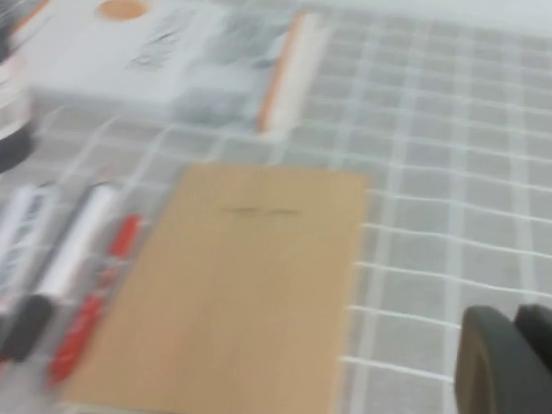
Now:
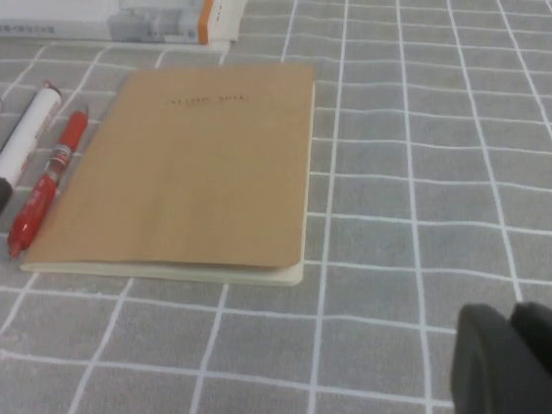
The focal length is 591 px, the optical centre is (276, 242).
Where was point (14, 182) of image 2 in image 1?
[58, 297]
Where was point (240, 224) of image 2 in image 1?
[273, 374]
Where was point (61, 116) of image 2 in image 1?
[114, 213]
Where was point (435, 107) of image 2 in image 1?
[486, 234]
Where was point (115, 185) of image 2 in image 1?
[156, 310]
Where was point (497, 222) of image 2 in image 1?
hidden
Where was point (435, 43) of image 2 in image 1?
[494, 149]
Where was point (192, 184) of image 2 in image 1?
[231, 317]
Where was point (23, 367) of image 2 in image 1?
out of view
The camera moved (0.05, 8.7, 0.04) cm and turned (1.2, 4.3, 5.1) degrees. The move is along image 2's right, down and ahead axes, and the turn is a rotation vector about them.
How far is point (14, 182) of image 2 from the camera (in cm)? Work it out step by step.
Same point in image 1: (58, 297)
Lens distortion: small
With the camera's turn undone = (58, 297) rotated by (-1.2, -4.3, -5.1) degrees = (12, 333)
Shift in y = 333 - 182 = 151 px
Pixels from centre = 333 - 242 = 91 px
Depth = (focal length · move down - pixels from centre · move ahead) / shift = (591 · 8.7 - 91 · 0.04) / 151 = (5141.7 - 3.64) / 151 = 5138.06 / 151 = 34.0 cm
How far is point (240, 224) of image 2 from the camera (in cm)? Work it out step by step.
Same point in image 1: (273, 374)
Lens distortion: small
With the camera's turn undone = (273, 374) rotated by (-1.2, -4.3, -5.1) degrees = (241, 389)
Shift in y = 389 - 224 = 165 px
Pixels from centre = 389 - 242 = 147 px
Depth = (focal length · move down - pixels from centre · move ahead) / shift = (591 · 8.7 - 147 · 0.04) / 165 = (5141.7 - 5.88) / 165 = 5135.82 / 165 = 31.1 cm
